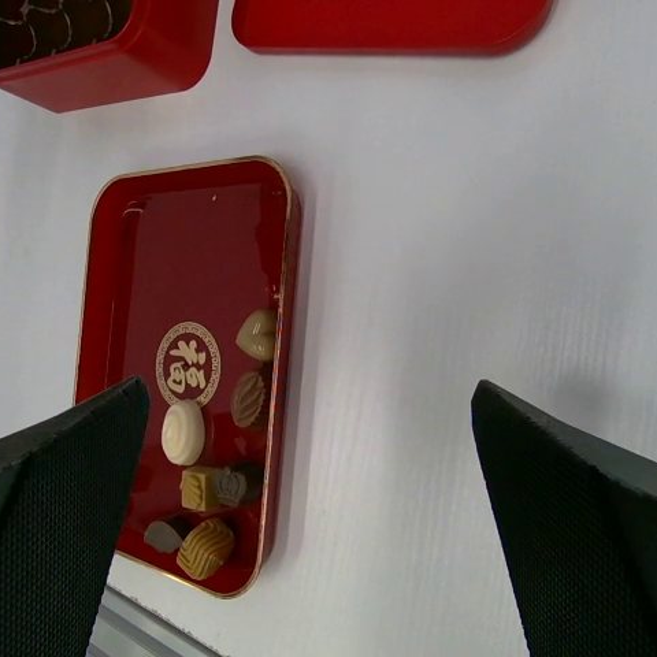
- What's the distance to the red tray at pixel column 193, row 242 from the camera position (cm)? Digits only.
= 33.4
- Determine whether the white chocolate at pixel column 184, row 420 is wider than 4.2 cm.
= No
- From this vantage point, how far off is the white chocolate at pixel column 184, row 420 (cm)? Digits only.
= 31.4
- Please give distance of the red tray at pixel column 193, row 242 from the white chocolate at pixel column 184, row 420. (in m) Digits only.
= 0.109
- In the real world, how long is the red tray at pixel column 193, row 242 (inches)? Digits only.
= 9.3
